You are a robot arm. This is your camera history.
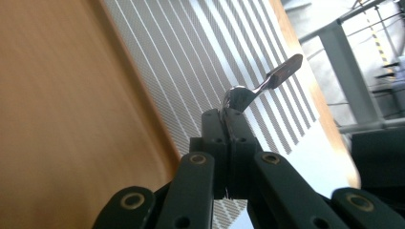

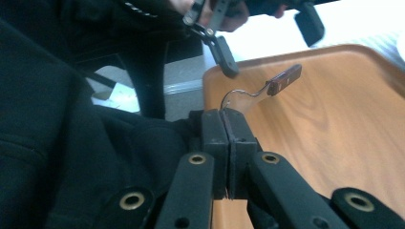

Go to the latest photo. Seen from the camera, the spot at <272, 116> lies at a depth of 27.1 cm.
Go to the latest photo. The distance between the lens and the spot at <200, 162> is 7.2 cm.
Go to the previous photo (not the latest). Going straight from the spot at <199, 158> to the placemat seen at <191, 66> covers 12.5 cm.
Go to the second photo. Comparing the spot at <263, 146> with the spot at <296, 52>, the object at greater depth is the spot at <296, 52>.
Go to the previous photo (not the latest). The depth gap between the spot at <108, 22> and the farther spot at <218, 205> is 3.0 cm.
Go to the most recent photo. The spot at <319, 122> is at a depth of 25.2 cm.
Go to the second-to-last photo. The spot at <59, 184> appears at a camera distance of 11.1 cm.
